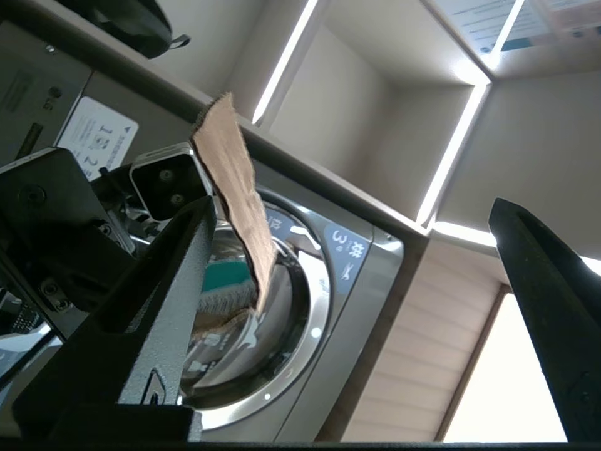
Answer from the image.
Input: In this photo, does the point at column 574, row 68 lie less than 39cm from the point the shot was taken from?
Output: no
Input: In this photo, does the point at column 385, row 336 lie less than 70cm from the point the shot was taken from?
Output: no
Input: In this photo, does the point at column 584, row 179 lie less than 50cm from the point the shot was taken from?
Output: no
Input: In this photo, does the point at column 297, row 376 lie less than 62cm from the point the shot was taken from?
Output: no
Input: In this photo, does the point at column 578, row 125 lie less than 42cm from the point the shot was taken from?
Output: no
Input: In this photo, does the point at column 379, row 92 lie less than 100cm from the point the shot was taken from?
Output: no
